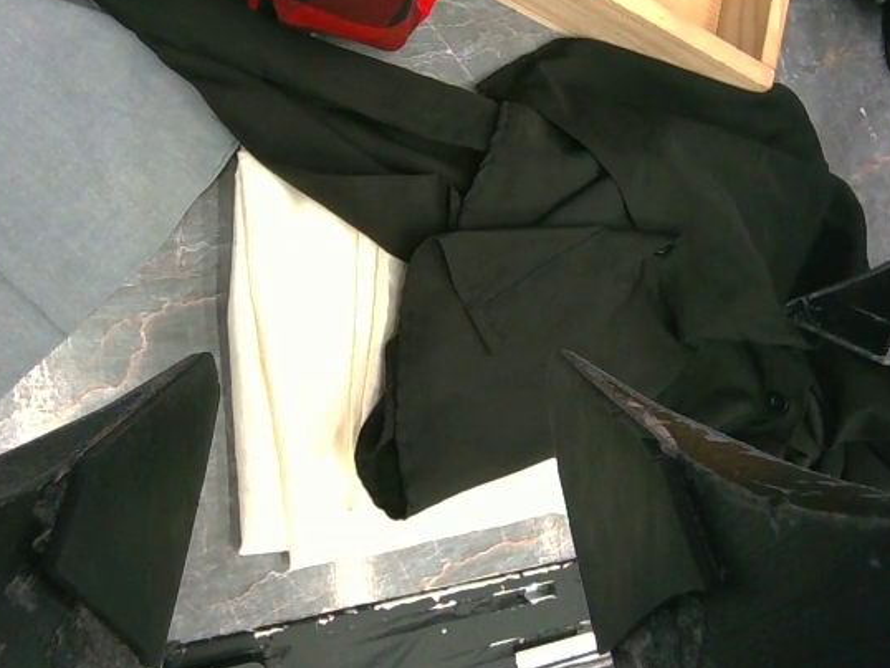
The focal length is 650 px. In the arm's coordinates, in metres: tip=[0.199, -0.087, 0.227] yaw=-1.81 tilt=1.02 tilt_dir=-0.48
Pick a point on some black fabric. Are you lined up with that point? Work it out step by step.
Black fabric: at (622, 209)
Going straight down, the gripper lands at: (245, 349)
Offset right in the picture ≈ 0.216 m
Offset up in the picture ≈ 0.080 m
Picture right, in the arm's axes = (cos(yaw), sin(yaw)) = (cos(-1.81), sin(-1.81)) = (-0.237, -0.972)
Picture up, in the arm's axes = (-sin(yaw), cos(yaw)) = (0.972, -0.237)
Move = offset right · picture right + offset up · picture up = 0.216 · (-0.237, -0.972) + 0.080 · (0.972, -0.237) = (0.027, -0.229) m
New position = tip + move = (0.199, -0.087) + (0.027, -0.229) = (0.226, -0.316) m
Distance to move = √(0.027² + (-0.229)²) = 0.231 m
Lined up (within 0.02 m)? 0.231 ≥ 0.02, so no
